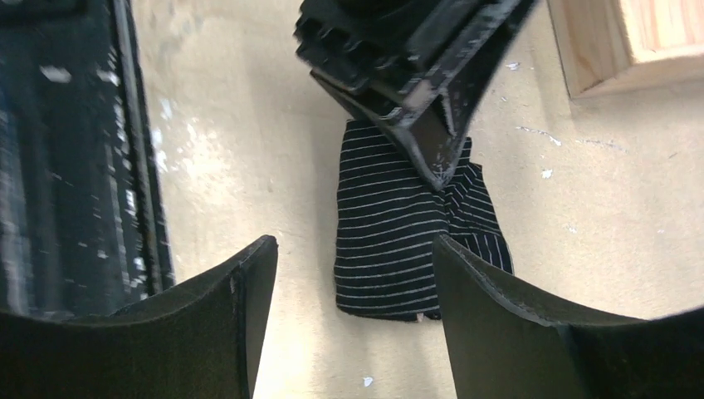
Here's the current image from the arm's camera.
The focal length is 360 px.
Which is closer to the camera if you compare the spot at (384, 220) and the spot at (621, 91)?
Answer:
spot at (384, 220)
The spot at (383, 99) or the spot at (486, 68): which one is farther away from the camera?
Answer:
spot at (486, 68)
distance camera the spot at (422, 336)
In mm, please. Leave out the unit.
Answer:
209
